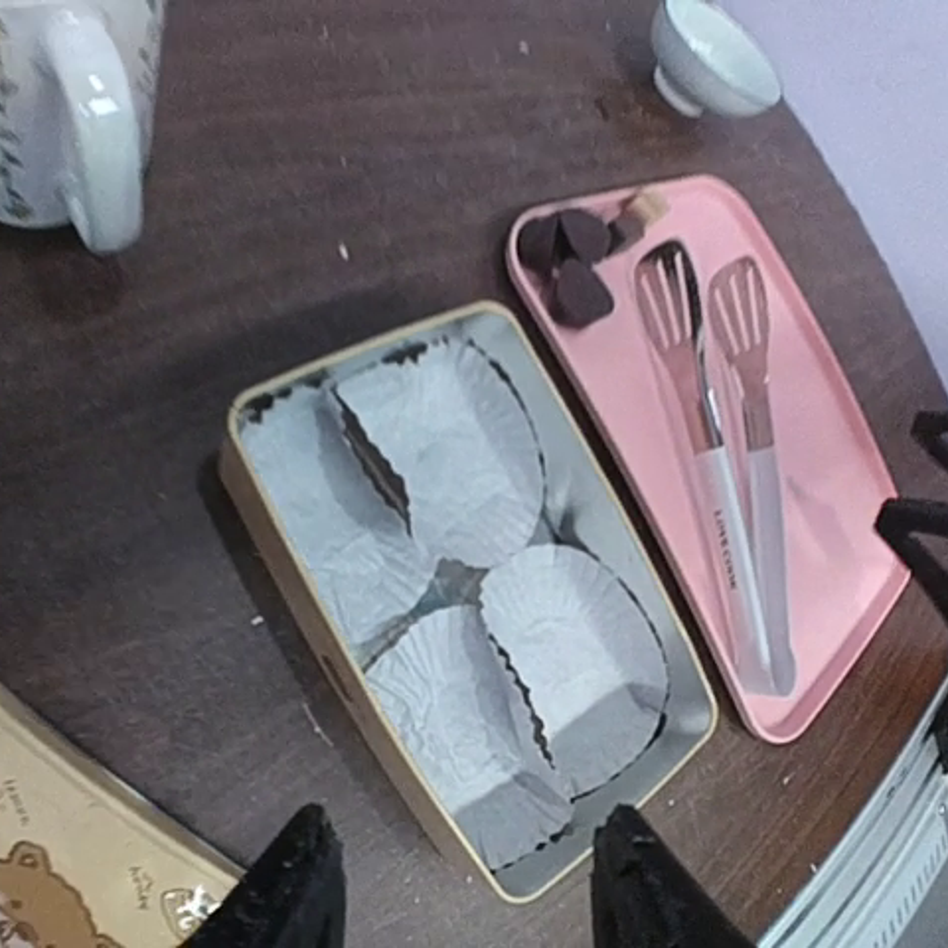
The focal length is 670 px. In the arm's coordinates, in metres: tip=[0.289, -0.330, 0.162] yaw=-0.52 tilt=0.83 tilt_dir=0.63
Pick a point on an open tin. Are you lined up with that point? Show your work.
Open tin: at (277, 534)
Going straight down, the gripper lands at: (298, 757)
Offset right in the image ≈ -0.017 m
Offset up in the image ≈ 0.072 m
Image right, in the arm's axes = (cos(yaw), sin(yaw)) = (cos(-0.52), sin(-0.52)) = (0.868, -0.497)
Image up, in the arm's axes = (-sin(yaw), cos(yaw)) = (0.497, 0.868)
Move = offset right · image right + offset up · image up = -0.017 · (0.868, -0.497) + 0.072 · (0.497, 0.868) = (0.021, 0.071) m
Goal = tip + move = (0.289, -0.330) + (0.021, 0.071) = (0.310, -0.259) m
Distance to move = √(0.021² + 0.071²) = 0.074 m
Lined up (within 0.02 m)? 0.074 ≥ 0.02, so no
